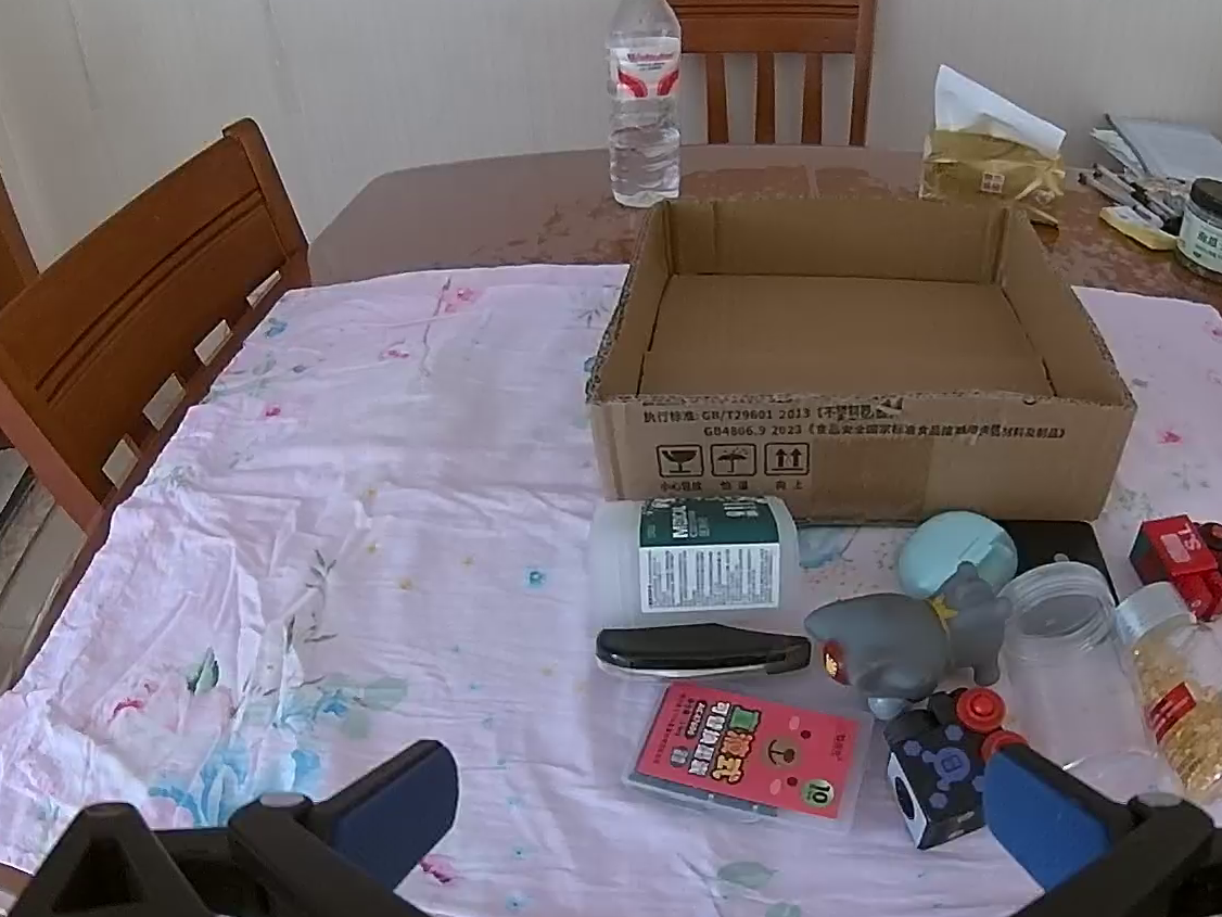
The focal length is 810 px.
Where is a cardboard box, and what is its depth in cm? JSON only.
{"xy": [849, 359], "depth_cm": 46.5}
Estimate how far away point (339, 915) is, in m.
0.067
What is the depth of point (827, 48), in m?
1.164
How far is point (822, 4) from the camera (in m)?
1.114
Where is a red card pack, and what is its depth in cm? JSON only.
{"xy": [740, 751], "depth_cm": 29.9}
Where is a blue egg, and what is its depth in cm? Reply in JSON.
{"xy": [957, 536], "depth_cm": 35.7}
